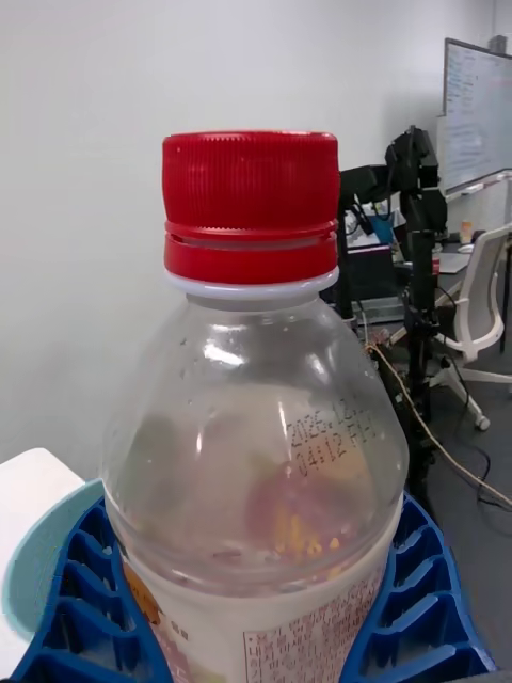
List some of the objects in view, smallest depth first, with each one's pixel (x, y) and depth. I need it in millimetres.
light teal bowl: [31, 568], 317 mm
white office chair: [478, 322], 1990 mm
whiteboard: [478, 81], 2948 mm

